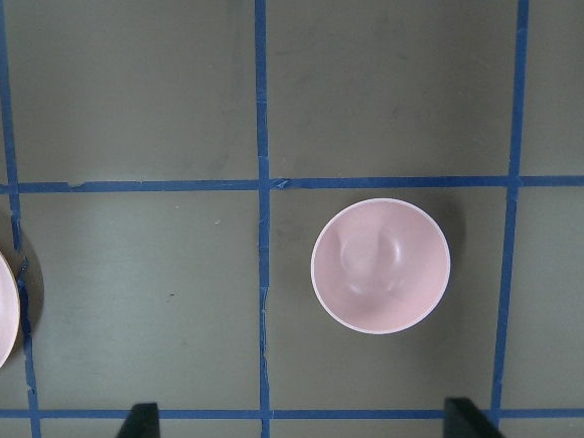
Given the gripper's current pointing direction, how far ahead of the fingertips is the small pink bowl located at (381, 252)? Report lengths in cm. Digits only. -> 29
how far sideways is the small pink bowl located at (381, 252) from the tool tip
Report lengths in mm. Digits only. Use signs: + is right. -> +98
